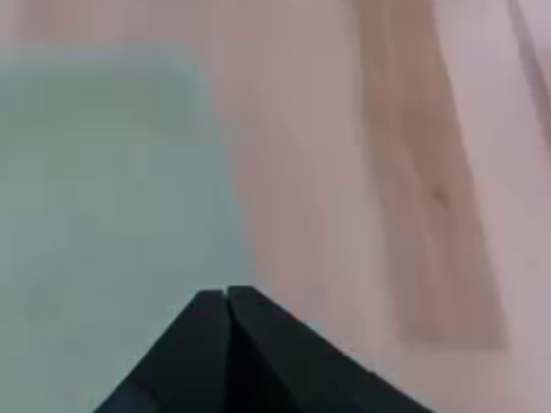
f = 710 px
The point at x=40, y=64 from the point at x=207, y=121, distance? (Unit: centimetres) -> 6.8 centimetres
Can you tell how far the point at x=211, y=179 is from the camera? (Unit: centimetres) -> 25.4 centimetres
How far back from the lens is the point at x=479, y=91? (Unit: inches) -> 12.2 inches
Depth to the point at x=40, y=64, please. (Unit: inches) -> 10.2 inches
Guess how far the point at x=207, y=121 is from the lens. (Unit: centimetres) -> 26.6 centimetres
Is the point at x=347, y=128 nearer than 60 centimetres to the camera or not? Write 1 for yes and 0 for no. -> 1
